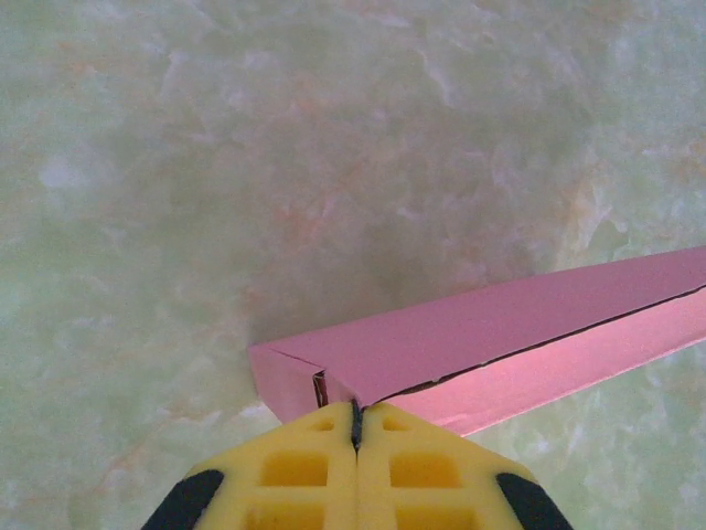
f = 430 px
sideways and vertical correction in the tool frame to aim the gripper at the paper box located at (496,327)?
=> right by 2.0in, down by 1.0in
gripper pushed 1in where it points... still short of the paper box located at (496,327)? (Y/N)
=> Y
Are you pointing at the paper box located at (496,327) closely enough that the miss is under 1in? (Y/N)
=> N
